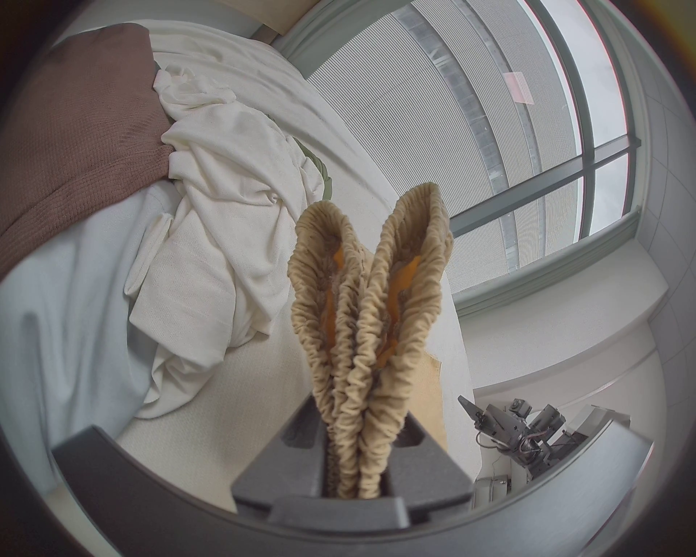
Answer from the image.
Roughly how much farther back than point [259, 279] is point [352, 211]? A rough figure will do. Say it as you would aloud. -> two hundred forty-six millimetres
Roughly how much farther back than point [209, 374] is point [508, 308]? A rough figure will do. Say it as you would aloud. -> one thousand four hundred sixty-four millimetres
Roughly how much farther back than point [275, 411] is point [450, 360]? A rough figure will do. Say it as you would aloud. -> four hundred fifty-five millimetres
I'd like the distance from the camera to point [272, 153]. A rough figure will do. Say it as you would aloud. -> one hundred forty-six millimetres
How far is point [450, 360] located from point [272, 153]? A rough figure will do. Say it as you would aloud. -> seven hundred thirty-four millimetres
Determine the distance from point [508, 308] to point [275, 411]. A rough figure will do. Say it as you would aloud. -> two thousand two hundred fifty-two millimetres
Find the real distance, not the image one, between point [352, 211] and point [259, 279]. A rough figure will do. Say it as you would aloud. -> two hundred ninety millimetres
